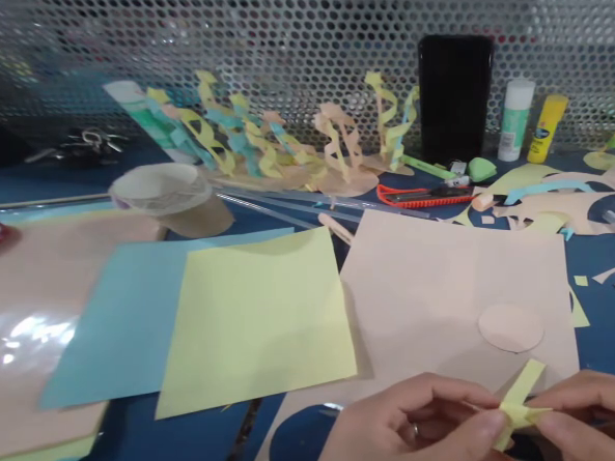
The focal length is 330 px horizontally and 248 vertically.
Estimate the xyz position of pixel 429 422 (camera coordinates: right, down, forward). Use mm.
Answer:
(60, 140, 153)

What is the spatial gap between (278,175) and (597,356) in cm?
43.6

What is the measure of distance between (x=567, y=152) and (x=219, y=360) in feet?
1.673

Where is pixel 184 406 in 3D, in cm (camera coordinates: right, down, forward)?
(-8.2, 16.3, 25.6)

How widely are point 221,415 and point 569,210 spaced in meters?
0.390

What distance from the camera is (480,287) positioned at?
25.3 cm

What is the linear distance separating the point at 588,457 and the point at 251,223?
0.386 meters

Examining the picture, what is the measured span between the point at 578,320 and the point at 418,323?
0.444ft

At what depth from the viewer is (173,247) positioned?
40.6 cm

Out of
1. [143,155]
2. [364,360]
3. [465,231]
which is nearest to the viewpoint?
[364,360]

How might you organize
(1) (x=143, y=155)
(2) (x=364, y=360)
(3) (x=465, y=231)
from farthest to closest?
1. (1) (x=143, y=155)
2. (3) (x=465, y=231)
3. (2) (x=364, y=360)

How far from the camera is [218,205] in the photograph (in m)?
0.412

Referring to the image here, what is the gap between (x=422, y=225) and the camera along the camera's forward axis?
0.326 m

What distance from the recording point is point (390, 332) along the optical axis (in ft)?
0.811

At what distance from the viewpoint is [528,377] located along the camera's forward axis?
177mm

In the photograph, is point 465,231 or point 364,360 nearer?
point 364,360

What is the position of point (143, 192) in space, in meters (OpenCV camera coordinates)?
(-0.126, -0.038, 0.368)

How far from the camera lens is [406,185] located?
40.8 cm

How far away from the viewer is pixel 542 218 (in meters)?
0.294

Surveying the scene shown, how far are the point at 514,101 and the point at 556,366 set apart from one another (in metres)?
0.370

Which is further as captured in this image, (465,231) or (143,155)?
(143,155)

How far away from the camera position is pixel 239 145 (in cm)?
45.4
